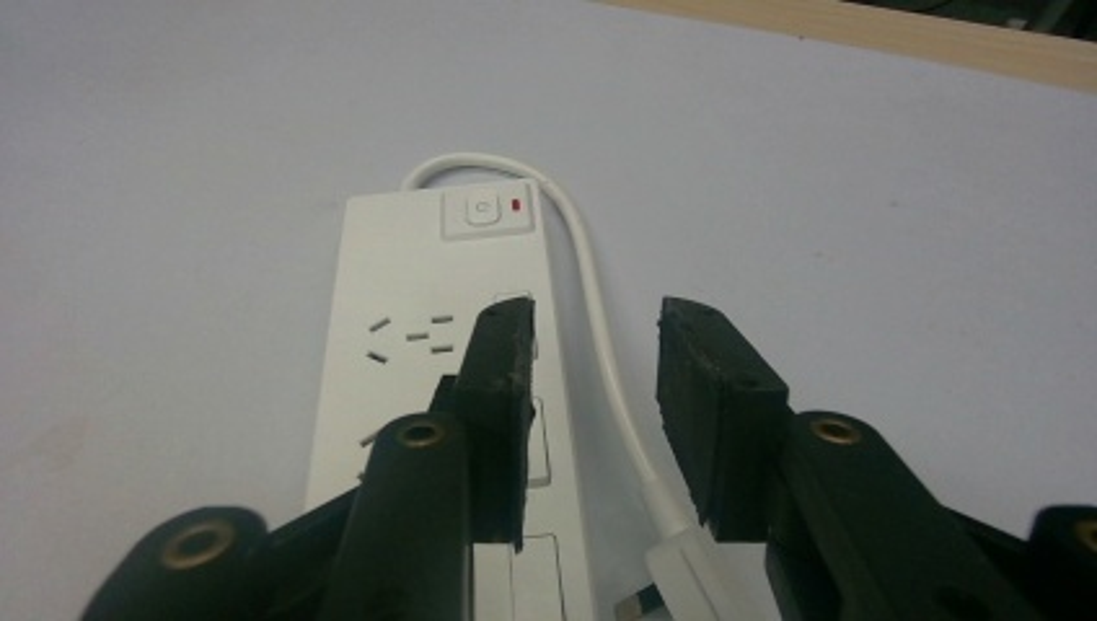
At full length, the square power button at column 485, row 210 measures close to 4 centimetres.
